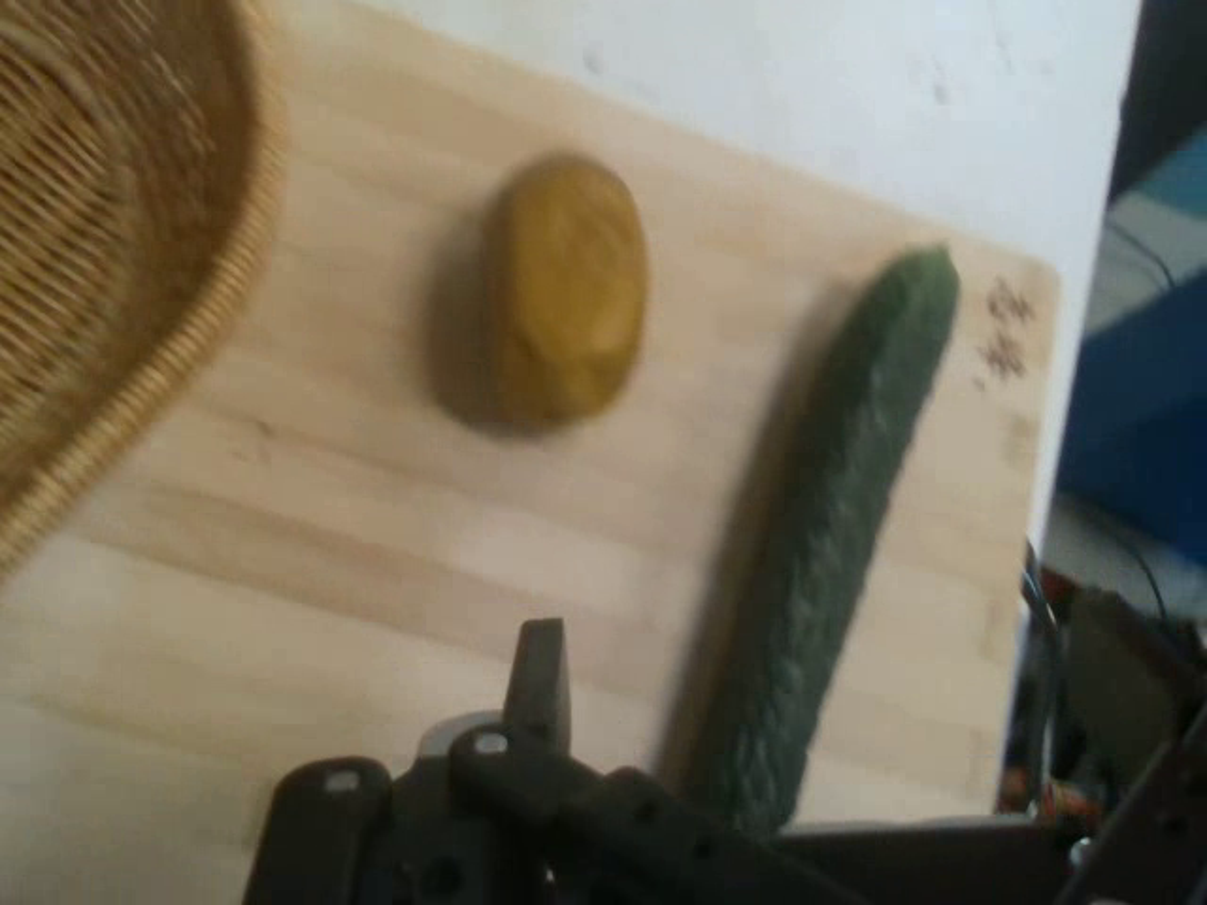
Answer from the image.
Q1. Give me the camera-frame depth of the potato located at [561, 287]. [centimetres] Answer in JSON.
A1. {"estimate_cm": 33}

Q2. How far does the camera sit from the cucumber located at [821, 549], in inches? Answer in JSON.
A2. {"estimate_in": 14}

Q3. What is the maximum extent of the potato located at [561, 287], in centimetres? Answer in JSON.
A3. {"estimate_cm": 9}

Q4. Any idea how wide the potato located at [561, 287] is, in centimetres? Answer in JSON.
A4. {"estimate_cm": 5}

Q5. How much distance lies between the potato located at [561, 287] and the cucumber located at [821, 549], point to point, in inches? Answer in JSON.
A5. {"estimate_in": 4}

